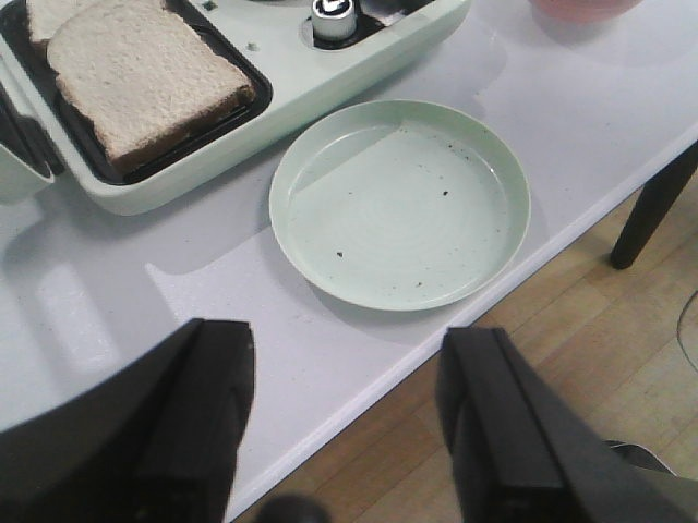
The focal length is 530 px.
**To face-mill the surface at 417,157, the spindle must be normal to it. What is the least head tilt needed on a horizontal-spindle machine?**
90 degrees.

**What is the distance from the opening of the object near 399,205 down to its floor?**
1.5 centimetres.

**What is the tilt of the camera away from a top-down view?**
29 degrees.

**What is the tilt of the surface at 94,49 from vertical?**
85 degrees.

